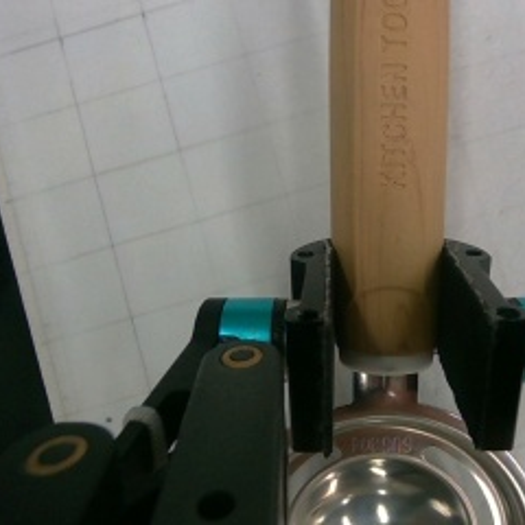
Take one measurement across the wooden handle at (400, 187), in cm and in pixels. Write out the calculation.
Actual size ≈ 2.1 cm
Endpoints: (333, 187), (442, 187)
Size in pixels = 442 - 333 = 109 px
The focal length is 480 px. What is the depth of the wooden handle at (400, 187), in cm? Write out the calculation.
Distance from the camera = focal length · actual size / size in pixels = 480 · 2.1 / 109 = 9.2 cm
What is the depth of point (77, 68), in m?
0.127
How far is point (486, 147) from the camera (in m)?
0.123
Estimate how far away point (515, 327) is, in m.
0.068
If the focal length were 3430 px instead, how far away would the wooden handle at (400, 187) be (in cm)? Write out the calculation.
Distance from the camera = focal length · actual size / size in pixels = 3430 · 2.1 / 109 = 66.1 cm
